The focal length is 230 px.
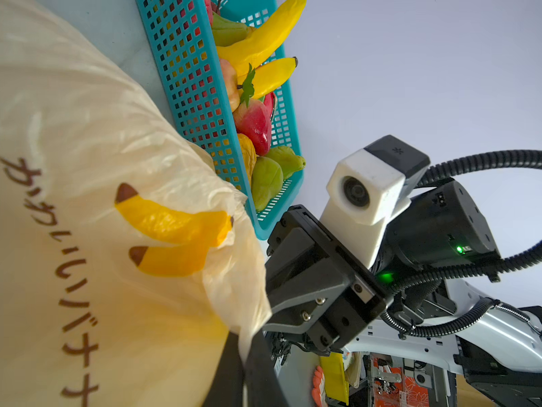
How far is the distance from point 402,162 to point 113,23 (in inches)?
11.93

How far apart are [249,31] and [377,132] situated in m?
0.459

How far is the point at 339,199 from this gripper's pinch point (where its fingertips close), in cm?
9.6

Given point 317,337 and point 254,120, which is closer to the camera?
point 317,337

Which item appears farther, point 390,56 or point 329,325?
point 390,56

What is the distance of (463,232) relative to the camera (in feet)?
0.599

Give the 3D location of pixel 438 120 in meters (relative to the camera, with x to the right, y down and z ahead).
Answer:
(0.404, -0.189, 0.604)

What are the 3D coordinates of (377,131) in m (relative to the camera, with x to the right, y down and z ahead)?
(0.285, -0.184, 0.653)

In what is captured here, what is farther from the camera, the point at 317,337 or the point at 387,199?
the point at 317,337

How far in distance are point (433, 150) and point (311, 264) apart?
0.609m

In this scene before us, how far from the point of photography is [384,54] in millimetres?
592

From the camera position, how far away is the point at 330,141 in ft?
2.305

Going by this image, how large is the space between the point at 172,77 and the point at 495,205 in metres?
0.772

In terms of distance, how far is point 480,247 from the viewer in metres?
0.179

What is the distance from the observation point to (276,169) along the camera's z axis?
1.154 feet

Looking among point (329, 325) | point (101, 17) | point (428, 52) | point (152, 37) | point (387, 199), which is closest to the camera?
point (387, 199)

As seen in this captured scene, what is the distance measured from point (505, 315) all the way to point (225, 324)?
357mm

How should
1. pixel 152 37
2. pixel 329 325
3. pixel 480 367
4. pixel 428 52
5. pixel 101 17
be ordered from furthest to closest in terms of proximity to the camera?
pixel 428 52 → pixel 480 367 → pixel 152 37 → pixel 101 17 → pixel 329 325

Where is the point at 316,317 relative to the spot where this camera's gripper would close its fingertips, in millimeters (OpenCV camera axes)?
(43, 27, 77)

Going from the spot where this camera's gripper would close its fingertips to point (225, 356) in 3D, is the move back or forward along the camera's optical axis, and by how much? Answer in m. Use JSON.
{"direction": "back", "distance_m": 0.023}

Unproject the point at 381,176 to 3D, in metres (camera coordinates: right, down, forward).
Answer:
(0.058, -0.014, 0.130)

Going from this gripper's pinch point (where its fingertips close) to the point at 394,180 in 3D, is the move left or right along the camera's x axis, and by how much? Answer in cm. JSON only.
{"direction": "right", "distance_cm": 7.4}

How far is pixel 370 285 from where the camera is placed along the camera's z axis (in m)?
0.171

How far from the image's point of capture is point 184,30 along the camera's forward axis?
229 millimetres

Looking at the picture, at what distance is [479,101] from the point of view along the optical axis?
22.38 inches

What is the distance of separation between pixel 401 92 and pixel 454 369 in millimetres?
547

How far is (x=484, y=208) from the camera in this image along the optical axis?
0.634m
